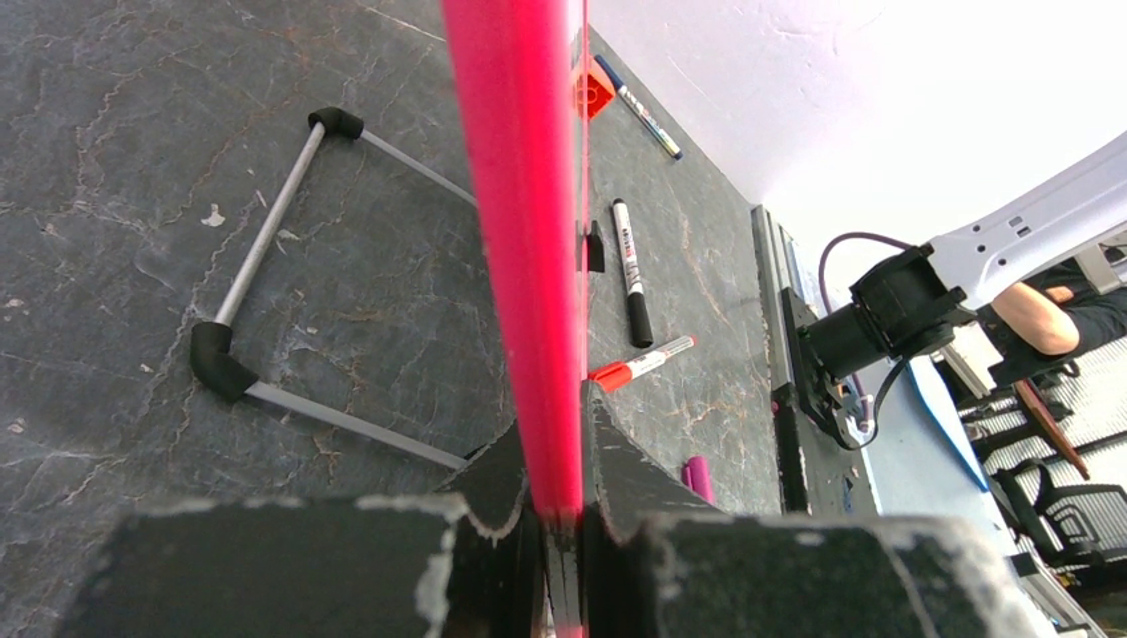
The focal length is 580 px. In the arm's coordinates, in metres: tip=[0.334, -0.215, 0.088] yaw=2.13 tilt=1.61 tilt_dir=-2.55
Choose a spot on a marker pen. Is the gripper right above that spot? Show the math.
Marker pen: pixel (619, 372)
Going straight down, the gripper lands at: (408, 506)
Gap right in the image ≈ 0.107 m
Gap up in the image ≈ 0.109 m
Image right, in the arm's axes = (cos(yaw), sin(yaw)) = (cos(2.13), sin(2.13)) = (-0.531, 0.848)
Image up, in the arm's axes = (-sin(yaw), cos(yaw)) = (-0.848, -0.531)
Move = gap right × image right + gap up × image up = 0.107 × (-0.531, 0.848) + 0.109 × (-0.848, -0.531) = (-0.149, 0.033) m
New position = tip + move = (0.334, -0.215) + (-0.149, 0.033) = (0.185, -0.182) m
Length of the move = √((-0.149)² + 0.033²) = 0.153 m
Lined up (within 0.02 m)? 0.153 ≥ 0.02, so no
